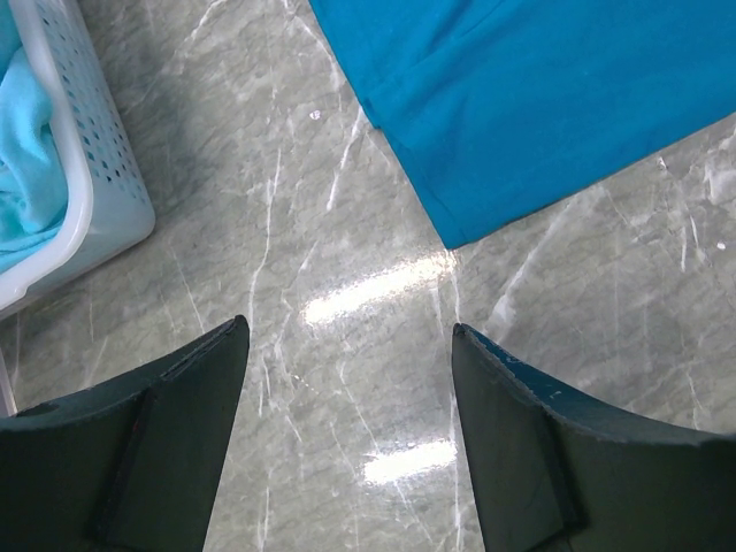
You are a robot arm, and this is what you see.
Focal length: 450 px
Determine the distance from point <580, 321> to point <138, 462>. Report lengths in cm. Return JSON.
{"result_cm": 25}
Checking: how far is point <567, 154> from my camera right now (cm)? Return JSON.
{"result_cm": 26}
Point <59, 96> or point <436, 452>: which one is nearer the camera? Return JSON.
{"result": "point <59, 96>"}
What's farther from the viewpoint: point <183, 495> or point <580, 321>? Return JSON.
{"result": "point <580, 321>"}
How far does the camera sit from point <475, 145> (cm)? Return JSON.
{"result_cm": 28}
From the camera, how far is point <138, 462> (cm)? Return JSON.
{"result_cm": 8}
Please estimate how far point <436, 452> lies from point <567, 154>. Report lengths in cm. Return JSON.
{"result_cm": 20}
